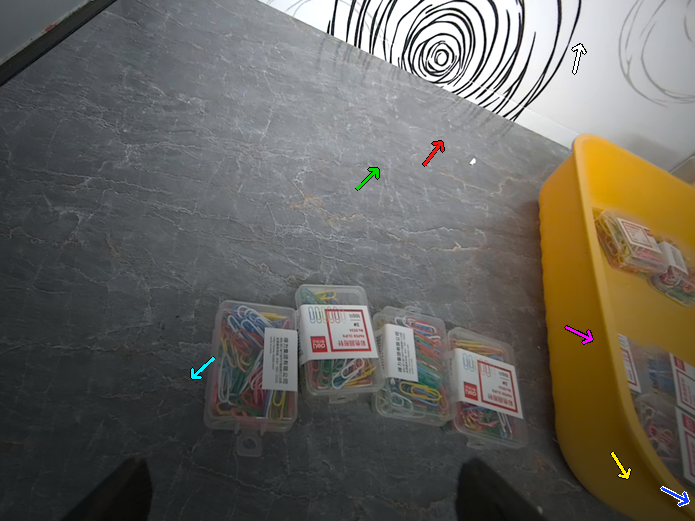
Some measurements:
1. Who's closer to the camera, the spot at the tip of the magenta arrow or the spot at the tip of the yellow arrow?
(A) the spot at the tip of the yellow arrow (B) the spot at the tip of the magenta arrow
A
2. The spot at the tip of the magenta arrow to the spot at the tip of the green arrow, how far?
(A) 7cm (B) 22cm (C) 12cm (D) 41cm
B
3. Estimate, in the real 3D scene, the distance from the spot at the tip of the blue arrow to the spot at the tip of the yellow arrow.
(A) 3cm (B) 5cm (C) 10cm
A
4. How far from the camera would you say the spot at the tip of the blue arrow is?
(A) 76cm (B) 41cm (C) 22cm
C
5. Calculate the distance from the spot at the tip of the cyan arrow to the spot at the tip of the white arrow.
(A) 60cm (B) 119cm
A
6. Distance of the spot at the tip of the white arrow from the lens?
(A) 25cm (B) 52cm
B
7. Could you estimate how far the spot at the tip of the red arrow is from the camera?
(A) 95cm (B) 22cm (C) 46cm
C
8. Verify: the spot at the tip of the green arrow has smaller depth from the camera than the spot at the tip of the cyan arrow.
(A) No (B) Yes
A
